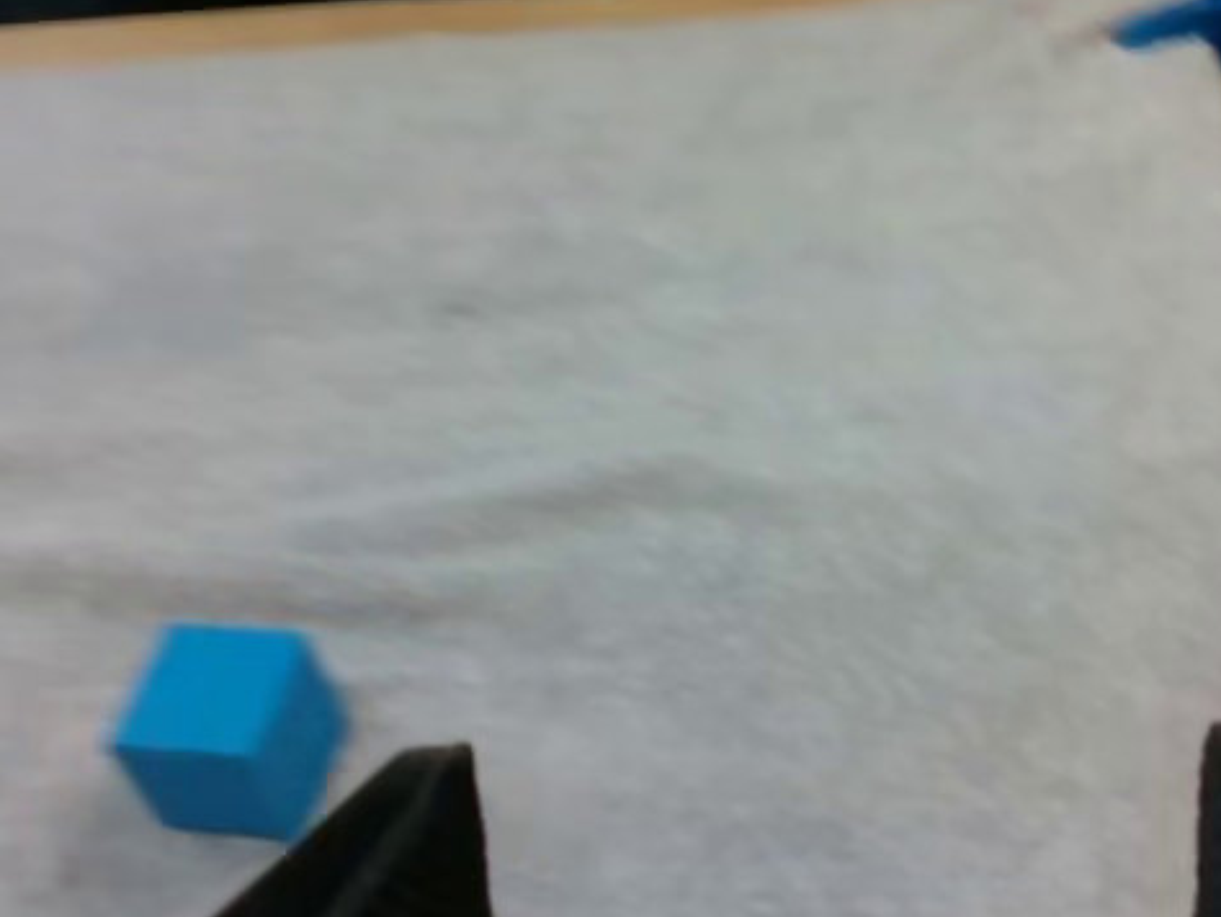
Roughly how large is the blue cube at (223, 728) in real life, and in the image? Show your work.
Real size ≈ 5.7 cm
Edge pixels: (121, 718), (344, 741)
Size in the image = √((344 - 121)² + (741 - 718)²) = 224 px
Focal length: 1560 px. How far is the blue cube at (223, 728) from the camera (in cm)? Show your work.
Distance from the camera = focal length × real size / size in the image = 1560 × 5.7 / 224 = 39.7 cm
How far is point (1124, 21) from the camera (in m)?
0.639
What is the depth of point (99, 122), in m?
0.651
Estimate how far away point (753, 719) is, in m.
0.420
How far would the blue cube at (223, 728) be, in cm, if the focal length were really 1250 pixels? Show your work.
Distance from the camera = focal length × real size / size in the image = 1250 × 5.7 / 224 = 31.8 cm
